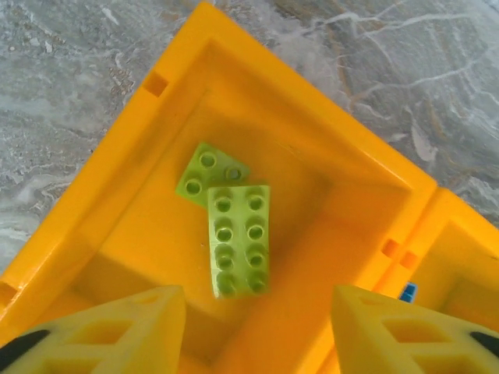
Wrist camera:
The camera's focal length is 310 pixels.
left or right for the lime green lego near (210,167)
Left
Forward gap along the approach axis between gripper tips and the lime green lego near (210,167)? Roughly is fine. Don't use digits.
Nine centimetres
